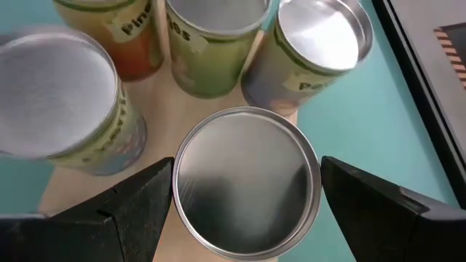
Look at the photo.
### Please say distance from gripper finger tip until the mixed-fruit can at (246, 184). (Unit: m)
The mixed-fruit can at (246, 184) is 0.008 meters away.

